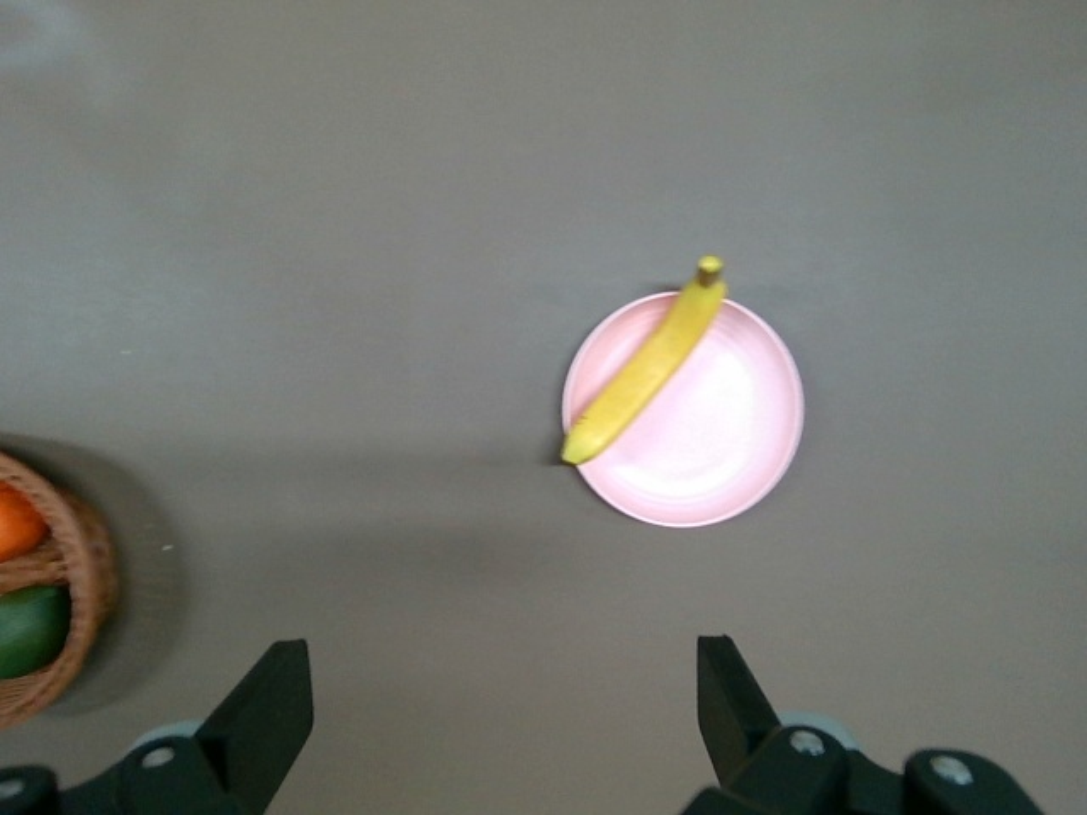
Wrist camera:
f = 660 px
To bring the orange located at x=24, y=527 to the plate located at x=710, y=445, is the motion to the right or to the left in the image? Right.
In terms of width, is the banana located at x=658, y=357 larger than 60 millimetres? No.
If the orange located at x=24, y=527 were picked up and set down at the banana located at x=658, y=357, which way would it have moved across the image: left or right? Right.
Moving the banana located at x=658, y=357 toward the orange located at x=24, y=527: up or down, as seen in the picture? Down.
